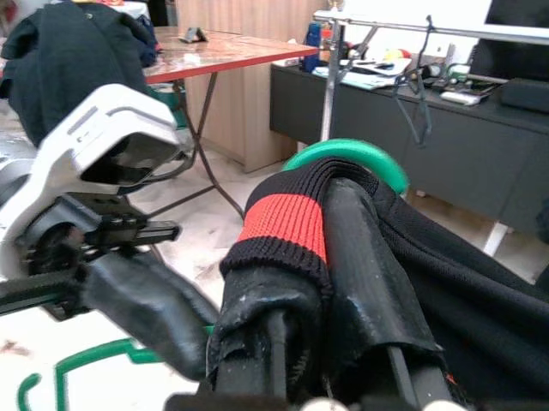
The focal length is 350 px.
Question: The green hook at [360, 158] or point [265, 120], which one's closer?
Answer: The green hook at [360, 158].

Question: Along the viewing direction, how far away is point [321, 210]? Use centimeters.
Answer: 7.1 cm.

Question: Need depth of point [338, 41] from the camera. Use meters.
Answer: 0.864 m.

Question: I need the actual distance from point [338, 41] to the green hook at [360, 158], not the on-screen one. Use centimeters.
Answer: 86.5 cm.

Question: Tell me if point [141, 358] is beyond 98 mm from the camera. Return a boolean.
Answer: True

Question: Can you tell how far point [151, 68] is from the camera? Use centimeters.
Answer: 89.4 cm.

